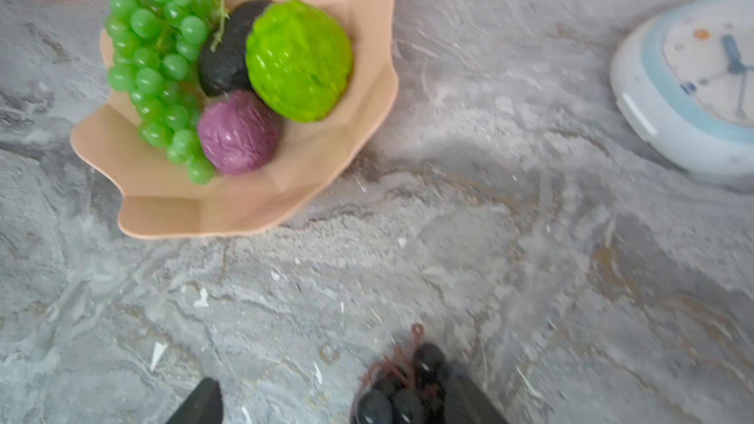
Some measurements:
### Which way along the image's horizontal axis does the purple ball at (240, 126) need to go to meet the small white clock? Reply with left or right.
right

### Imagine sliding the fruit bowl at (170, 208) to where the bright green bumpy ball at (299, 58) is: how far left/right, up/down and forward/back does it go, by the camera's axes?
0.093 m right, 0.091 m up and 0.021 m back

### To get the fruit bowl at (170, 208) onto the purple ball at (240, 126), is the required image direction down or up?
up

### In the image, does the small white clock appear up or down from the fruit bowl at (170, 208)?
up

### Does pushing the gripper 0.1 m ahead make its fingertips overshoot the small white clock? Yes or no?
no

